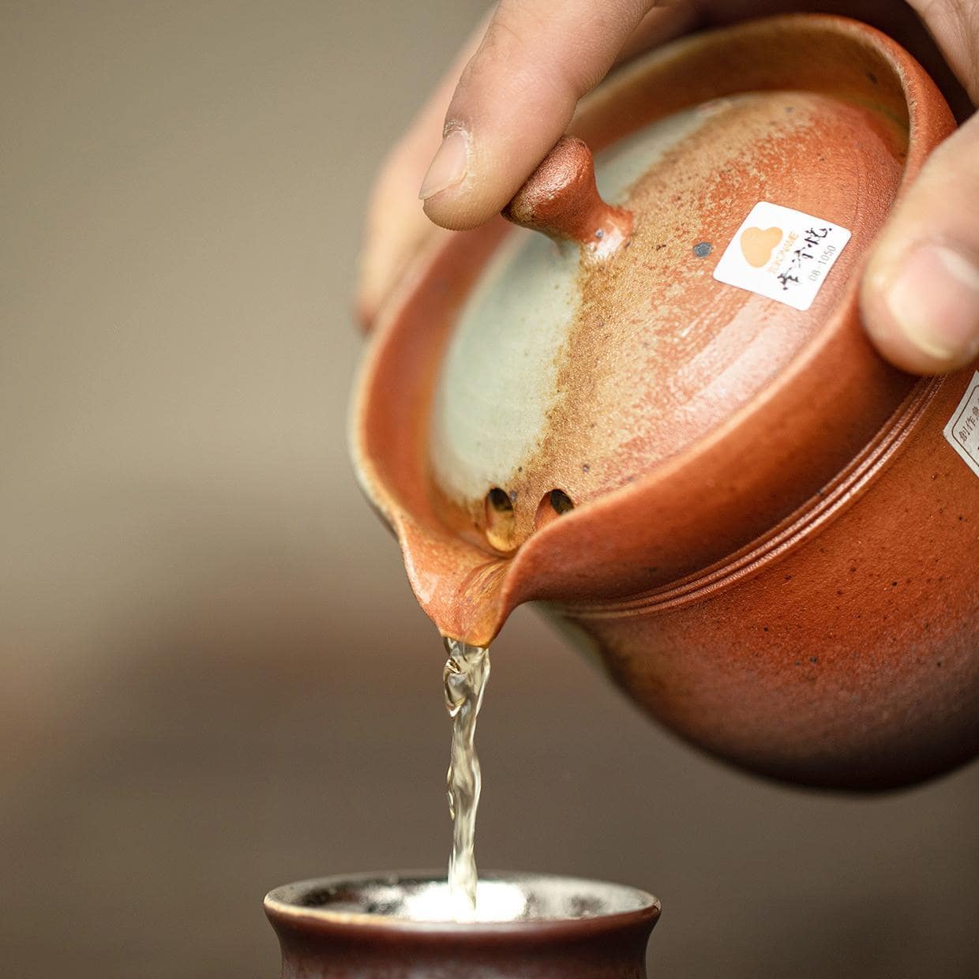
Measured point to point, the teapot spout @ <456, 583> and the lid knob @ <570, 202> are 2 inches apart.
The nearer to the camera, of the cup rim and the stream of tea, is the cup rim.
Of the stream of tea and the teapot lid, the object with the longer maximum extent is the teapot lid.
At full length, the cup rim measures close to 2 inches.
